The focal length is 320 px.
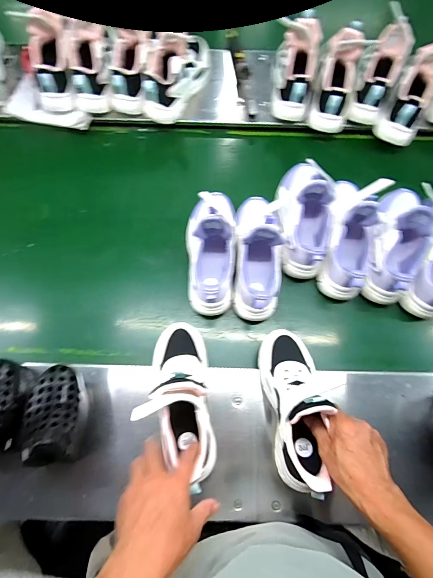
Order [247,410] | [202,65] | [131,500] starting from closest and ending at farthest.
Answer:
1. [131,500]
2. [247,410]
3. [202,65]

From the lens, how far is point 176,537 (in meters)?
0.33

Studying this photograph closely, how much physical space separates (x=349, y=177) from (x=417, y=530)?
74.1 centimetres

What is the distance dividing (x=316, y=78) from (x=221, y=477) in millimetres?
819

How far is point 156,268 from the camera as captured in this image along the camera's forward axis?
0.66 meters

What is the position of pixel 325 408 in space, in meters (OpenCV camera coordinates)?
(0.146, 0.161, 0.427)

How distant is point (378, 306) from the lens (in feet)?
2.12

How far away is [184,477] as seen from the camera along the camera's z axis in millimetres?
386

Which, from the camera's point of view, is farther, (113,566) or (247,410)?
(247,410)

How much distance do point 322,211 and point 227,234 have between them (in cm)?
20.3

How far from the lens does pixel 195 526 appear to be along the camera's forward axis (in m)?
0.37

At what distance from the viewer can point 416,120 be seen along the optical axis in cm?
69.7

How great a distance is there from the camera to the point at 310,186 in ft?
1.89

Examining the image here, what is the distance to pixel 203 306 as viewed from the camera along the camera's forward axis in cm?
60.3

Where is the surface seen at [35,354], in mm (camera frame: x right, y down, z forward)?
(-331, 120, 580)

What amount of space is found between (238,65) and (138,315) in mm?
623

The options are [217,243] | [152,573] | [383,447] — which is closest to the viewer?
[152,573]

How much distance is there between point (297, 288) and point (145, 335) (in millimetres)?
328

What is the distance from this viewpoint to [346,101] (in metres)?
0.70

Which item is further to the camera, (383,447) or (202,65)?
(202,65)

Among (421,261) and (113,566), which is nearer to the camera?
(113,566)

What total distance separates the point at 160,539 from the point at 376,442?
29.3 cm

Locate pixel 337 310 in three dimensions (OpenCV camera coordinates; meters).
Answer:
(0.250, 0.045, 0.658)
